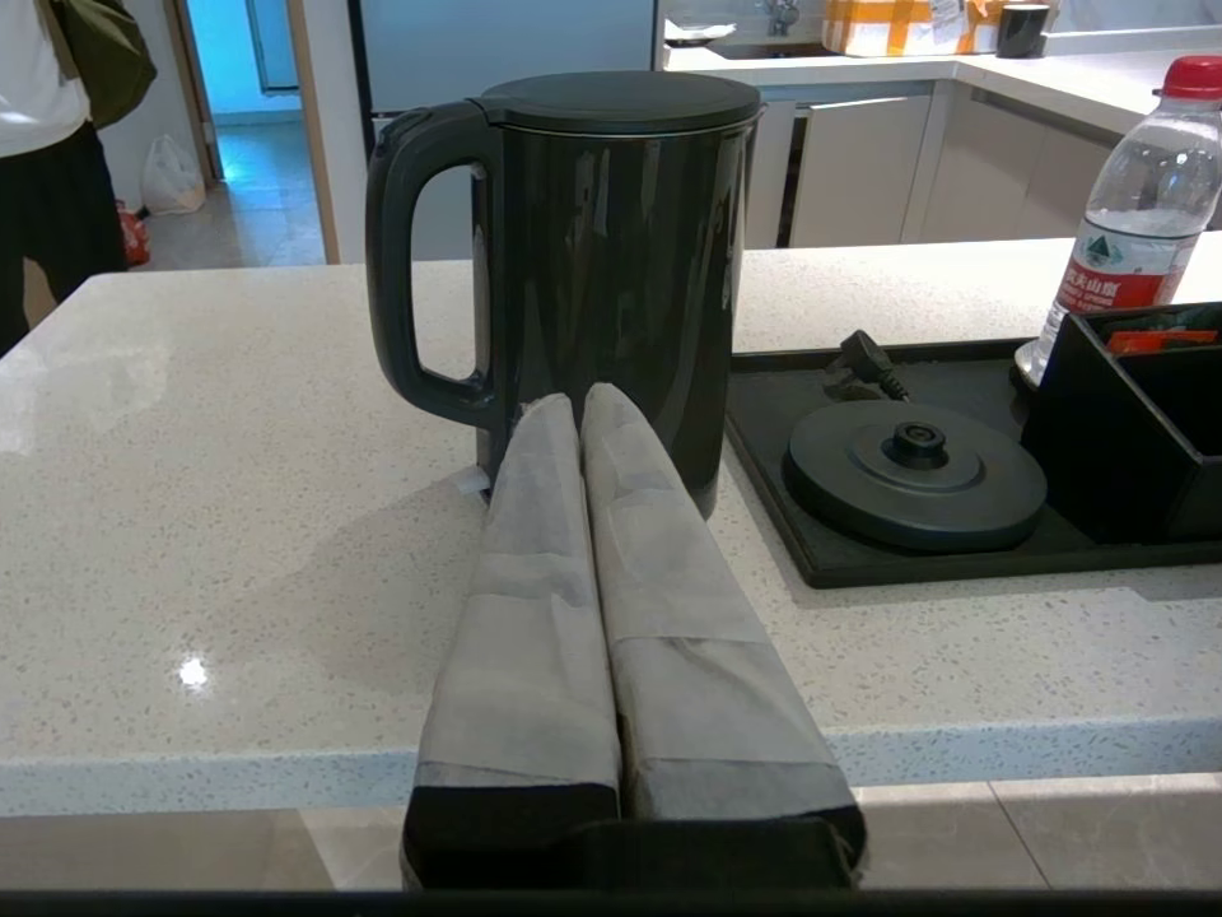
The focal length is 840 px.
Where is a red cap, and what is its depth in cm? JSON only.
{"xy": [1204, 74], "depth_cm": 47.1}
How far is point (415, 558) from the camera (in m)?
0.466
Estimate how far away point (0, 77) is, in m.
1.343
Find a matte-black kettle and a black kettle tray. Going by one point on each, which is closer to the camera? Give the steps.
Matte-black kettle: pixel (605, 154), depth ≈ 34.1 cm
Black kettle tray: pixel (955, 373), depth ≈ 61.7 cm
Depths: 34.1 < 61.7
Closer to the camera: matte-black kettle
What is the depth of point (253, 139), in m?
5.584
